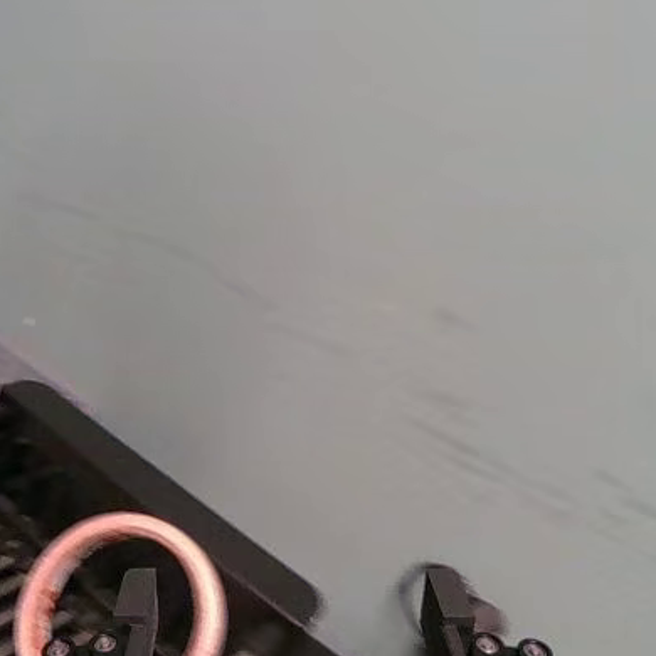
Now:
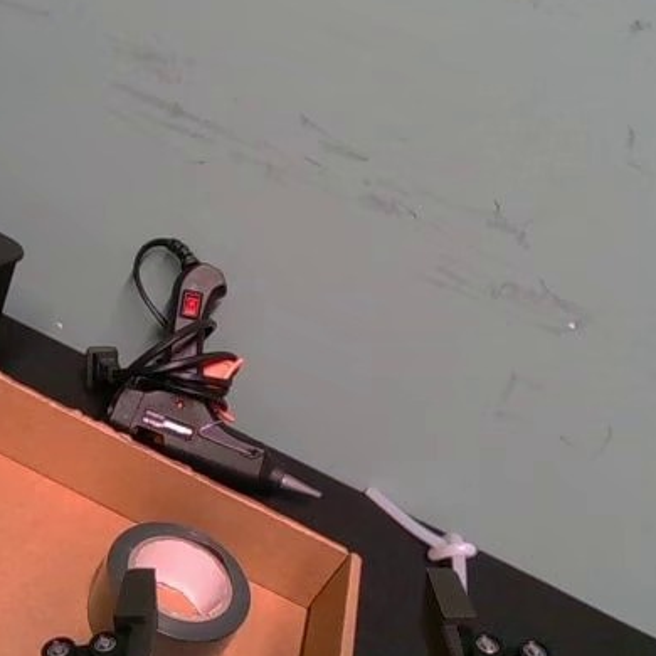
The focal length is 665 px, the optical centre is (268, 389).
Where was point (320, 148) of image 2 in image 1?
[620, 504]
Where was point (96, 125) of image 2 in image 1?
[382, 450]
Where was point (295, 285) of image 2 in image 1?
[580, 632]
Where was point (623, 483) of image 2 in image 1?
out of view
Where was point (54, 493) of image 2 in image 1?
out of view
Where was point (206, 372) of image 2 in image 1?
out of view
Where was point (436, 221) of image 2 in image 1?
out of view
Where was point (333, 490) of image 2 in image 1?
out of view
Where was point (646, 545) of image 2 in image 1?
out of view
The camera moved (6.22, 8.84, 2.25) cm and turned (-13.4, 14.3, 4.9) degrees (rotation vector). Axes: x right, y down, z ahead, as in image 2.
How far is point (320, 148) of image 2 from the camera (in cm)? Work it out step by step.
Match in image 1: (620, 504)
Lens distortion: small
Corrected for the turn = (620, 504) rotated by (13.4, -14.3, -4.9) degrees = (428, 323)
Shift in y = 323 - 148 = 175 px
Pixels from centre = 323 - 389 = -66 px
Depth = (focal length * move down - pixels from centre * move ahead) / shift = (665 * 8.84 - (-66) * 2.25) / 175 = (5878.6 - (-148.5)) / 175 = 6027.1 / 175 = 34.4 cm
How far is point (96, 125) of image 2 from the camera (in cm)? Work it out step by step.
Match in image 1: (382, 450)
Lens distortion: small
Corrected for the turn = (382, 450) rotated by (13.4, -14.3, -4.9) degrees = (213, 290)
Shift in y = 290 - 125 = 165 px
Pixels from centre = 290 - 389 = -99 px
Depth = (focal length * move down - pixels from centre * move ahead) / shift = (665 * 8.84 - (-99) * 2.25) / 165 = (5878.6 - (-222.75)) / 165 = 6101.35 / 165 = 37.0 cm
